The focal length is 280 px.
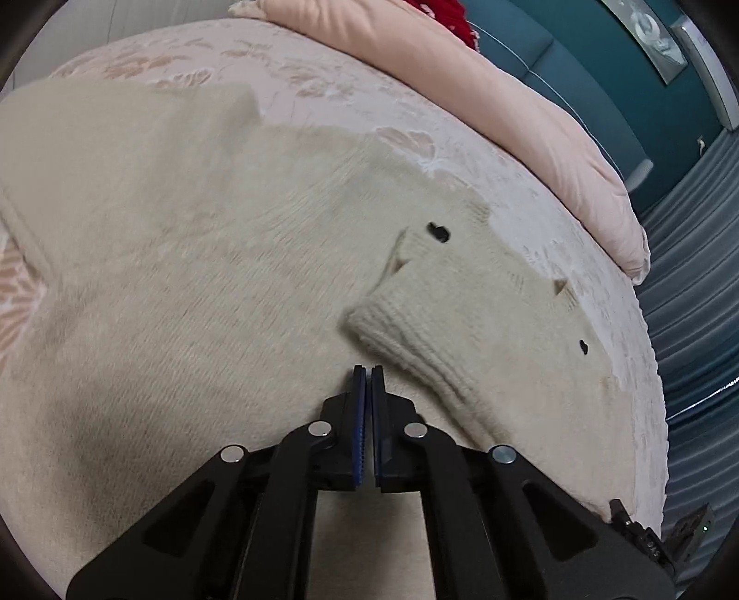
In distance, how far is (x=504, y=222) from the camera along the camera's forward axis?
310 millimetres

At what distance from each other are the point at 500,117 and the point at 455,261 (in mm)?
560

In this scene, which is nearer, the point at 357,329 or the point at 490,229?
the point at 357,329

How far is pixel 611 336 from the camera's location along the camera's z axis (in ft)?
1.264

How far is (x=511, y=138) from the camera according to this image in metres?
0.542

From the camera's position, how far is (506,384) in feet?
0.488

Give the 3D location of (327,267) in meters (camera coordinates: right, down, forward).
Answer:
(-0.021, -0.016, 0.141)

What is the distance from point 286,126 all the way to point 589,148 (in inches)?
48.11

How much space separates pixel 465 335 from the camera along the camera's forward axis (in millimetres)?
151

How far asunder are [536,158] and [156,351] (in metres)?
0.805

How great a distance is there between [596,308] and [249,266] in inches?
20.75

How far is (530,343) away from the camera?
0.187 meters

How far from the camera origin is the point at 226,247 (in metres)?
0.118

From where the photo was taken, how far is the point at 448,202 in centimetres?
23.3

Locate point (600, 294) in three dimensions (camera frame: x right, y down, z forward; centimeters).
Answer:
(49.3, -1.1, 45.8)

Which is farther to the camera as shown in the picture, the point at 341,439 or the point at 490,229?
the point at 490,229

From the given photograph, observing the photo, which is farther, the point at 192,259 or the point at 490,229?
the point at 490,229
